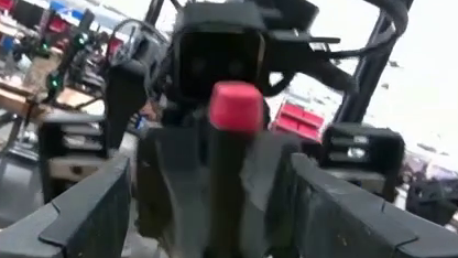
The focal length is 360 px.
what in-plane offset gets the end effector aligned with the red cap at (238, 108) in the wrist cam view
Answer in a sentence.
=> Aligning the claw with the red cap at (238, 108) in the tool frame takes 0.7 centimeters to the right and 2.2 centimeters up.
